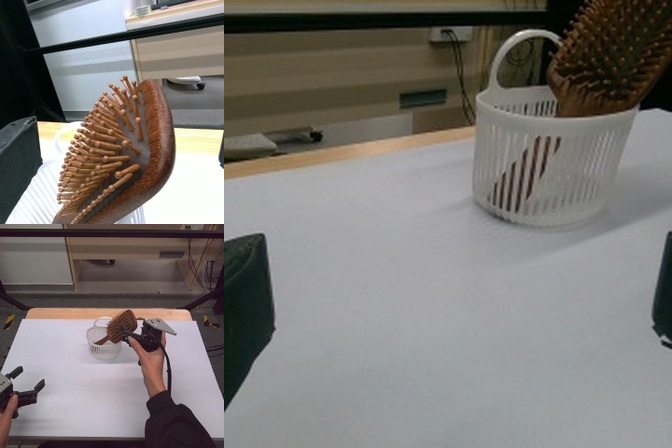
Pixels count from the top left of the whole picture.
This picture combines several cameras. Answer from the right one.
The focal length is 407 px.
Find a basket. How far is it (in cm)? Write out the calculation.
Position in the image: (546, 159)
Edge pixels: (477, 110), (620, 156)
Apparent span = sqrt((620 - 477)^2 + (156 - 110)^2) = 150 px
Physical span: about 12.1 cm
Depth = focal length * physical span / apparent span = 407 * 12.1 / 150 = 32.8 cm
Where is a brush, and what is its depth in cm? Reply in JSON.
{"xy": [618, 51], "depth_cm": 31.1}
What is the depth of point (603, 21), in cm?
31.4
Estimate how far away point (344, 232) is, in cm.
32.4
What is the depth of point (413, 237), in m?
0.319
